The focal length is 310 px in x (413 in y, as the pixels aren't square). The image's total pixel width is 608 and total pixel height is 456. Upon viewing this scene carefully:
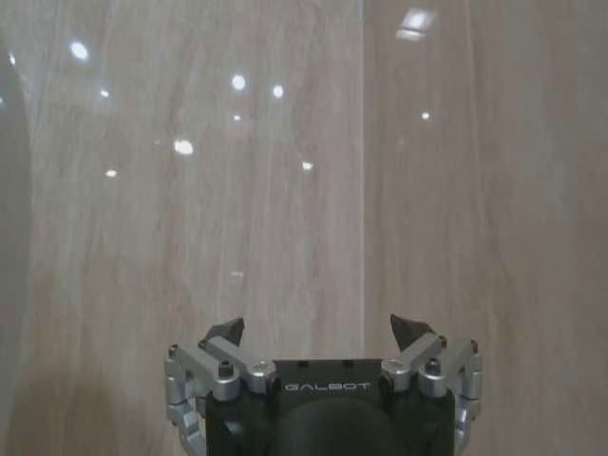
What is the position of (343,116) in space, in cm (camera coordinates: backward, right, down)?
(-61.9, 7.1, -17.4)

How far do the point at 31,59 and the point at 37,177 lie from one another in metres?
0.15

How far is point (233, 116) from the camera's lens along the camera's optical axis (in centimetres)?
57.3

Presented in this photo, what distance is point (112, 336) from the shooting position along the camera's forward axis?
19.34 inches

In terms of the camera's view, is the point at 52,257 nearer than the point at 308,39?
Yes

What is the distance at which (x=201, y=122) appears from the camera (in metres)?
0.56

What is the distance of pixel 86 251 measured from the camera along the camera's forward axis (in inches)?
19.52

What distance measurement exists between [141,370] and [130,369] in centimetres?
1.6

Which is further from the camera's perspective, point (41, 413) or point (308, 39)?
point (308, 39)

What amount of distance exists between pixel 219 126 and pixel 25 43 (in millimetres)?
329

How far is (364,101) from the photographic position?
627mm

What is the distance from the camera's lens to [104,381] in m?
0.48

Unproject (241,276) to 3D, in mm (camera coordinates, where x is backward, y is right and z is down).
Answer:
(-534, -115, 58)

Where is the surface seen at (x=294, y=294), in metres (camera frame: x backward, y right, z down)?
(-0.550, -0.023, 0.082)

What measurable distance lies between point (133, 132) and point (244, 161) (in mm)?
193

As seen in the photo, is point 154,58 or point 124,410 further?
point 154,58

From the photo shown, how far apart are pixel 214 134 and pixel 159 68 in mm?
134

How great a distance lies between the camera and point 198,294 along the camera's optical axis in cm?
51.7

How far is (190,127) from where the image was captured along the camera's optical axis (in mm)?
554

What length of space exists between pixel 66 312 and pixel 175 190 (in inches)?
8.56

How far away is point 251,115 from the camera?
581 mm
